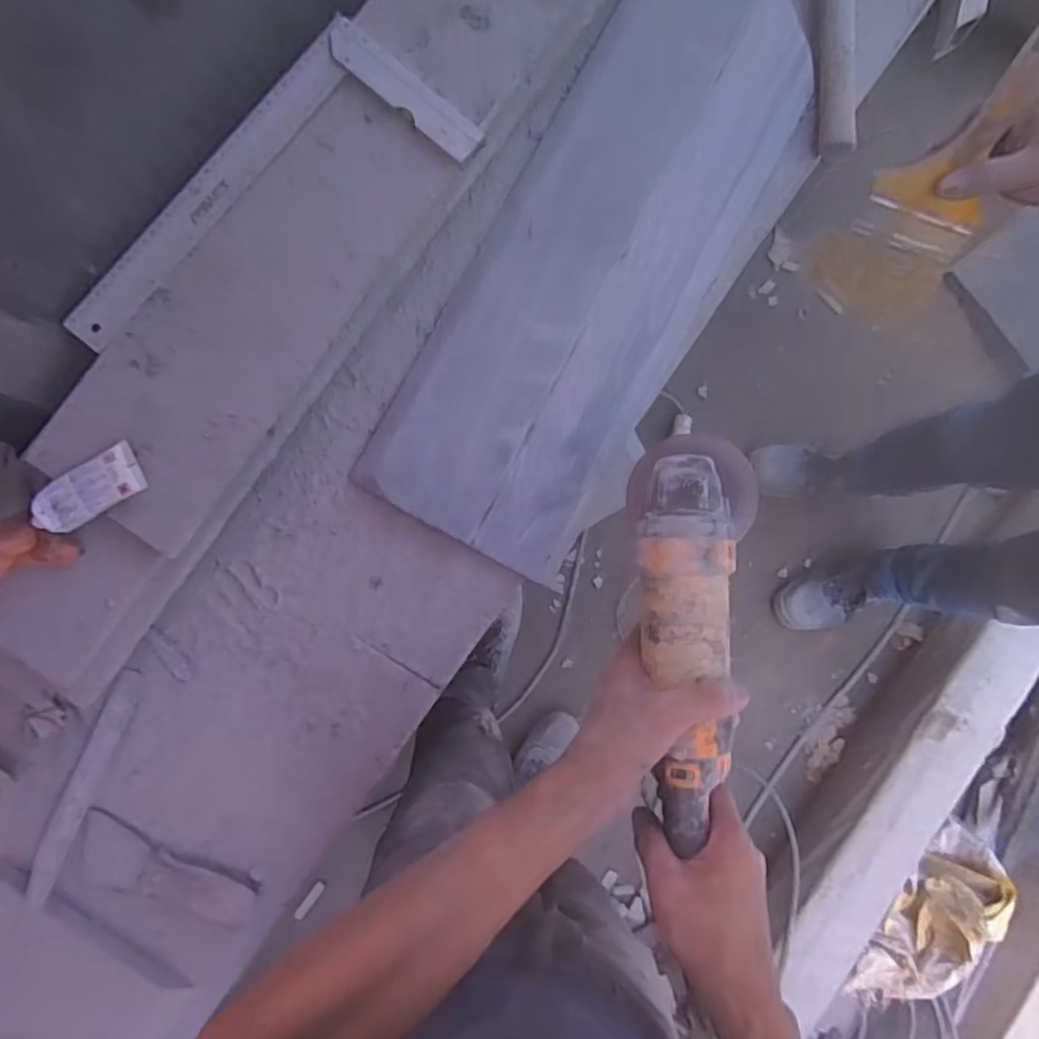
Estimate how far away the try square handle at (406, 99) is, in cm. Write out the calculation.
Edges: (329, 29), (475, 151)
True span ≈ 16.2 cm
Apparent span = sqrt((475 - 329)^2 + (151 - 29)^2) = 190 px
Focal length ≈ 630 px
Distance = focal length * true span / apparent span = 630 * 16.2 / 190 = 53.7 cm
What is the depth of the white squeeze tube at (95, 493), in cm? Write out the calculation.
Edges: (31, 524), (138, 463)
True span ≈ 9.9 cm
Apparent span = sqrt((138 - 31)^2 + (524 - 463)^2) = 123 px
Distance = focal length * true span / apparent span = 630 * 9.9 / 123 = 50.7 cm
